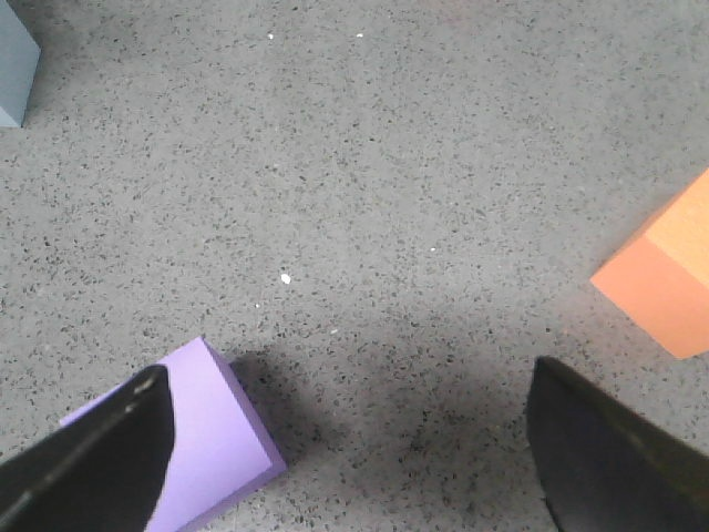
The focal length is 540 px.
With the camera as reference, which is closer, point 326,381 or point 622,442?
point 622,442

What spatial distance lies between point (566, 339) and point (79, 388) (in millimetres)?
250

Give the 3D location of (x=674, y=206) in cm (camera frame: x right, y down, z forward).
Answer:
(14.6, -2.1, 24.8)

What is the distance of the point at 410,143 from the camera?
0.331m

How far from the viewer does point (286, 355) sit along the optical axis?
0.282 m

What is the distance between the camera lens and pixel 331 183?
0.320 meters

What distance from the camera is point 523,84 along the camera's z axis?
1.147 ft

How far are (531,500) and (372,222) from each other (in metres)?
0.161

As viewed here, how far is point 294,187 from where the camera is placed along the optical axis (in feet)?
1.045

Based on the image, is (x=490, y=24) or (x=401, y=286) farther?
(x=490, y=24)

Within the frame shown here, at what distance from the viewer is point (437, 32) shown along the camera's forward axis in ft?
1.196

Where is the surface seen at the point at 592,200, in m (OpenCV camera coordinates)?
(0.140, -0.031, 0.319)

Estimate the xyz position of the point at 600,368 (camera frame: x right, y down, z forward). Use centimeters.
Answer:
(12.8, 5.9, 28.2)

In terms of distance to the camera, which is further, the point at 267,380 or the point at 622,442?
the point at 267,380

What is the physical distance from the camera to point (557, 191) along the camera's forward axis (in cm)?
32.1

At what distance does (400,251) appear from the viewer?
0.305 m

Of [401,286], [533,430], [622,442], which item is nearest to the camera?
[622,442]

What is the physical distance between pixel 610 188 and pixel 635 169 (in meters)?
0.022

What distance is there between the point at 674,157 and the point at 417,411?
0.219m

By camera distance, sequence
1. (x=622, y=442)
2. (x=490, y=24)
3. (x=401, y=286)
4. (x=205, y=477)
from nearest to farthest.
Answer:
(x=622, y=442) < (x=205, y=477) < (x=401, y=286) < (x=490, y=24)

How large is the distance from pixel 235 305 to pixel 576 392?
21.9 centimetres

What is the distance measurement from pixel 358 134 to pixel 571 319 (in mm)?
161

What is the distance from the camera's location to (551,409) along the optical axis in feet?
0.346
